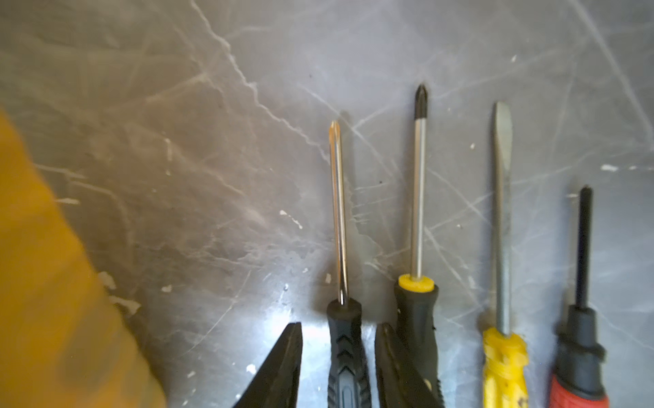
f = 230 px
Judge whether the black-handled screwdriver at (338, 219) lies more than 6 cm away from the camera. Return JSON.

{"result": true}

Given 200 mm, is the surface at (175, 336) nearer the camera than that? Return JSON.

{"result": true}

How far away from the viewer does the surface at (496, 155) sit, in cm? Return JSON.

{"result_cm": 9.7}

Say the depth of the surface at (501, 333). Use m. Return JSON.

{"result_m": 0.101}

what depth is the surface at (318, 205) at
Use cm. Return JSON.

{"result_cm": 10.3}

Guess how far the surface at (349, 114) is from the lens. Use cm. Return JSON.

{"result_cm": 9.7}

